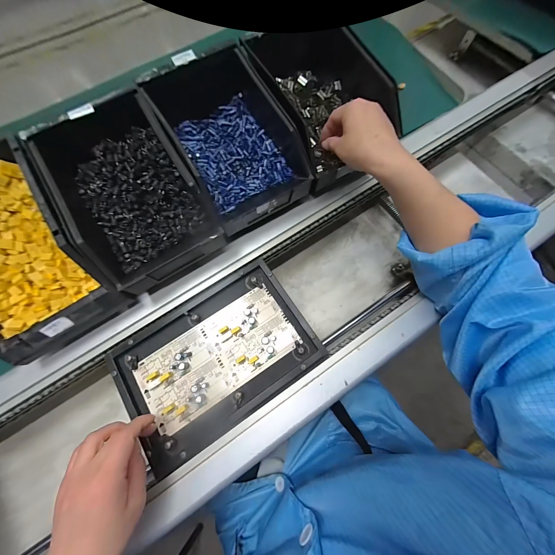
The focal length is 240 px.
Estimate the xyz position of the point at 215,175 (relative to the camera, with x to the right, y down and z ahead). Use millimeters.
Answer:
(-97, -159, 373)

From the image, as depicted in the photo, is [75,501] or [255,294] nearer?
[75,501]

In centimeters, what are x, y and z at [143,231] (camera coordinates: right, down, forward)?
(-19.2, -6.7, 34.4)

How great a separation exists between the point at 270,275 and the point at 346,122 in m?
0.219

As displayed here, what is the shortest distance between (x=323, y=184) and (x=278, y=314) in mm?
208

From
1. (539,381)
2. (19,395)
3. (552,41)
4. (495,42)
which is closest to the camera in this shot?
(539,381)

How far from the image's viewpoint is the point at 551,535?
0.151m

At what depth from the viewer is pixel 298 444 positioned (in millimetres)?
443

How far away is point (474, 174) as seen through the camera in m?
0.524

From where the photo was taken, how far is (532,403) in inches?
7.69

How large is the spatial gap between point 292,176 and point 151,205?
0.215 meters

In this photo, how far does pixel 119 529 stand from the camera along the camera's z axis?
0.215 meters

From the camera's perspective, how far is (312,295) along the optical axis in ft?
1.533

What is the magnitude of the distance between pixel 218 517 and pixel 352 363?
441 mm

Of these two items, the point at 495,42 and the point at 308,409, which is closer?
the point at 308,409

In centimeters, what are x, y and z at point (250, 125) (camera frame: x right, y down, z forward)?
(-4.4, -24.8, 39.1)

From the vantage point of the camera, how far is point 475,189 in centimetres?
49.5

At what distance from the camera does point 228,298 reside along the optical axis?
0.361m

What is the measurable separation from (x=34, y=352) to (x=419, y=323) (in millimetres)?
499

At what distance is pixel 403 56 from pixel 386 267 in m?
0.410

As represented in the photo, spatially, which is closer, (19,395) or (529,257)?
(529,257)

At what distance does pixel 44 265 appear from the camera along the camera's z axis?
325 mm

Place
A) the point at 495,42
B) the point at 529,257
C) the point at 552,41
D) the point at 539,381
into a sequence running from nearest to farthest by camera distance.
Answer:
the point at 539,381 < the point at 529,257 < the point at 552,41 < the point at 495,42
